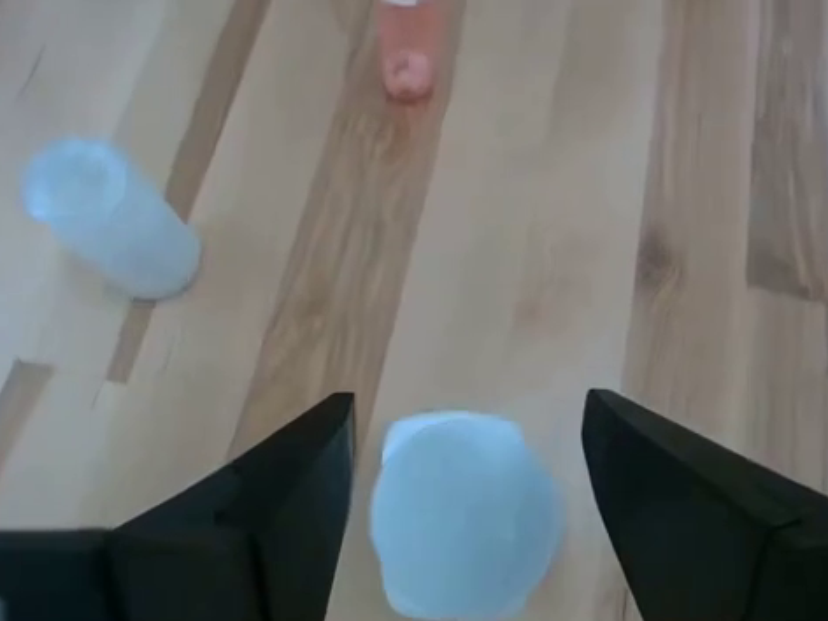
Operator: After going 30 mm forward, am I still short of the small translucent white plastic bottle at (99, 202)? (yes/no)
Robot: Yes.
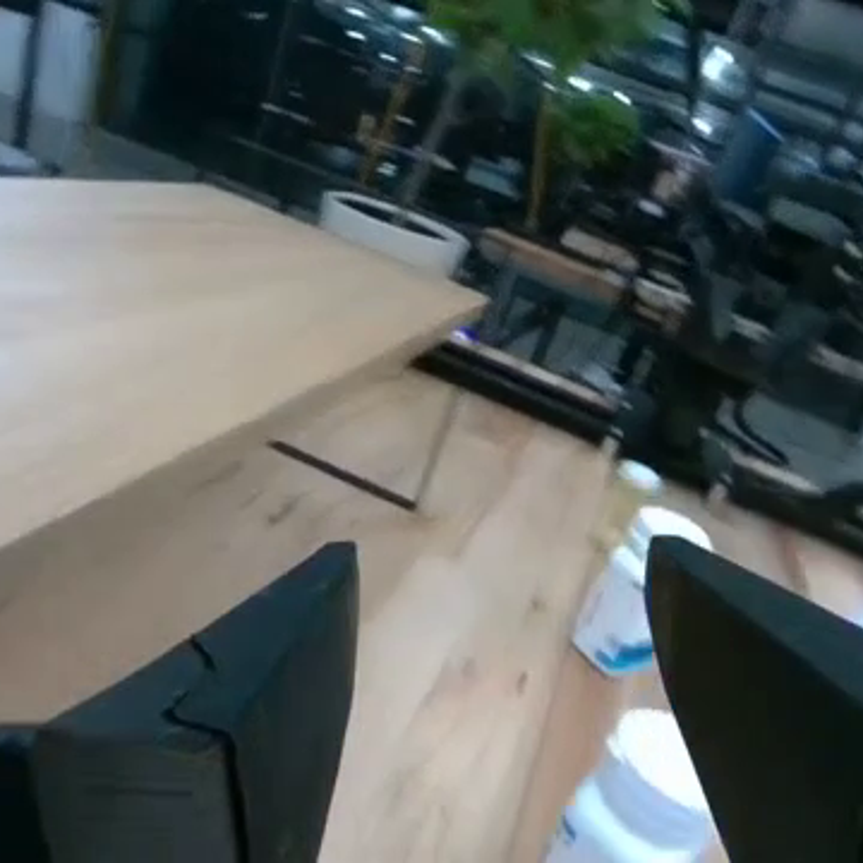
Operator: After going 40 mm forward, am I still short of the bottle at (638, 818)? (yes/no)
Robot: Yes.
